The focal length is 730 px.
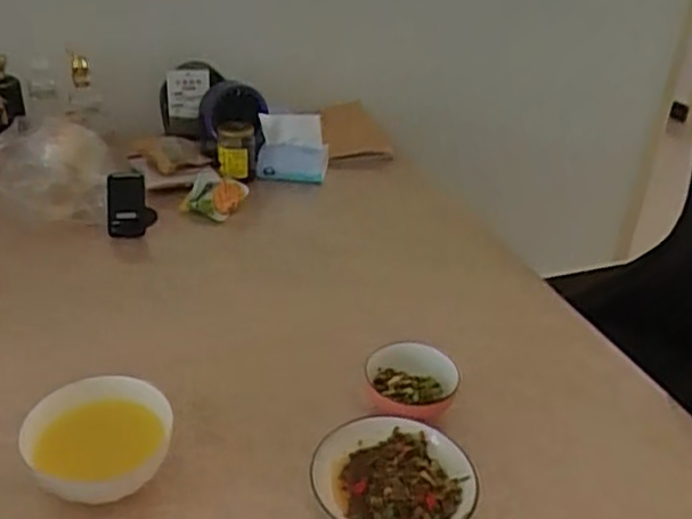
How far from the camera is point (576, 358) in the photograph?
3.410 ft

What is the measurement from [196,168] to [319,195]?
23.4 centimetres

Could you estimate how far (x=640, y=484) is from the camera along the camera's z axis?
2.776ft

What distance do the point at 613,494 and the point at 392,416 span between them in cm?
25.7

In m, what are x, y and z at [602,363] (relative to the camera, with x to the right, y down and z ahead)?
(0.350, 0.142, 1.027)

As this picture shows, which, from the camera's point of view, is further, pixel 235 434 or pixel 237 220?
pixel 237 220

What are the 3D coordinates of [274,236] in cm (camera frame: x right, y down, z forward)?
(-11.9, -3.8, 119.3)

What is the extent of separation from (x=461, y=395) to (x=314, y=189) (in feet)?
1.771

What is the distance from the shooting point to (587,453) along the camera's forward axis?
0.894m

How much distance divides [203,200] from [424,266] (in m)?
0.397

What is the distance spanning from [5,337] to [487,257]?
780mm

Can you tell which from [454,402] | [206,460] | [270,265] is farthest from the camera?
[270,265]

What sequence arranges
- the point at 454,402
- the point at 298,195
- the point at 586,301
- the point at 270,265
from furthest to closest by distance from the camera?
the point at 586,301 → the point at 298,195 → the point at 270,265 → the point at 454,402

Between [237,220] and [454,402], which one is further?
[237,220]

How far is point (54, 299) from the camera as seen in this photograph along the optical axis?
123.1cm

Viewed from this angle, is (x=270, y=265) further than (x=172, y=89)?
No

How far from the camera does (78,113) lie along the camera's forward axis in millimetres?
1215

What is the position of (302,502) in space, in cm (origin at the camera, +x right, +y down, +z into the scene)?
(-4.7, 26.2, 78.5)

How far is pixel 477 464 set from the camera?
835 mm

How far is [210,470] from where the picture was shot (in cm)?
81.8

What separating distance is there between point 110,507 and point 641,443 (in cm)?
62.1

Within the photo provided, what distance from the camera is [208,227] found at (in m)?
1.204

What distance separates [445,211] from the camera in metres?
1.305
